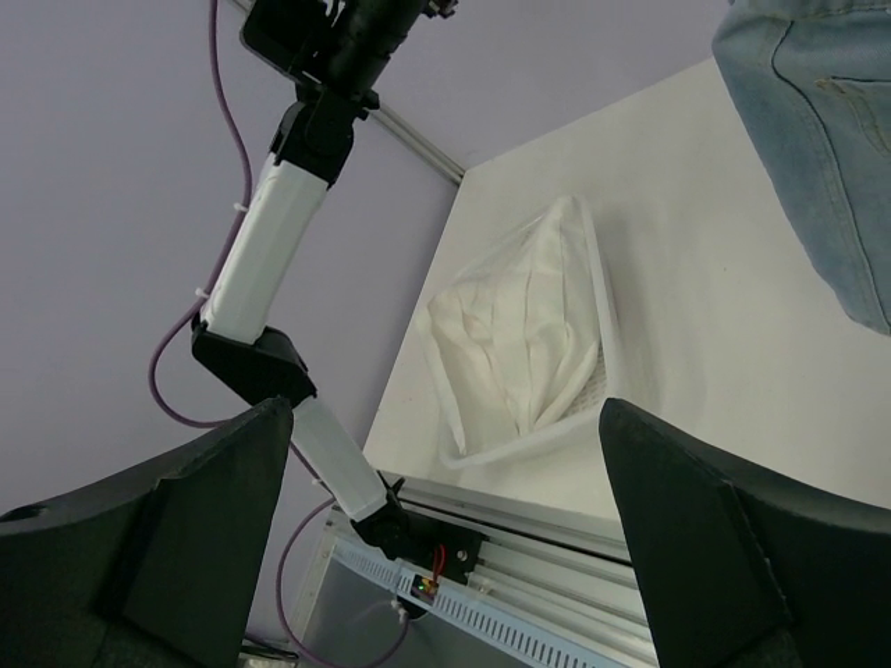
how much to nudge the hand left or right for the denim garment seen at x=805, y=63 right by 8.0 inches
Distance from the jaw tips to the denim garment along the approach axis? about 9.3 inches
